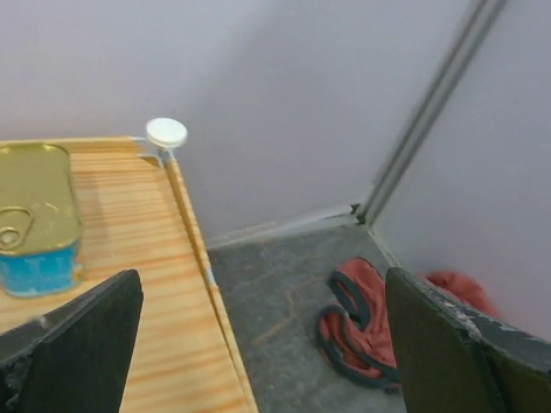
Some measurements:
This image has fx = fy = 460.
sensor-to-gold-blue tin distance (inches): 10.8
